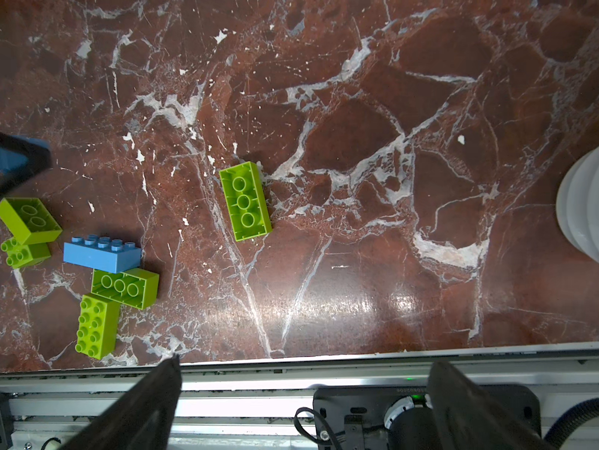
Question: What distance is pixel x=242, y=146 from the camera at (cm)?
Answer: Approximately 25.5 centimetres.

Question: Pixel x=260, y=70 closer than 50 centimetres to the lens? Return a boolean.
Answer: True

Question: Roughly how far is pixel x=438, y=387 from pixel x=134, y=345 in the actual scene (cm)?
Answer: Best guess: 32.8 centimetres.

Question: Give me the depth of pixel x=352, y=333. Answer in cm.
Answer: Depth: 25.1 centimetres.

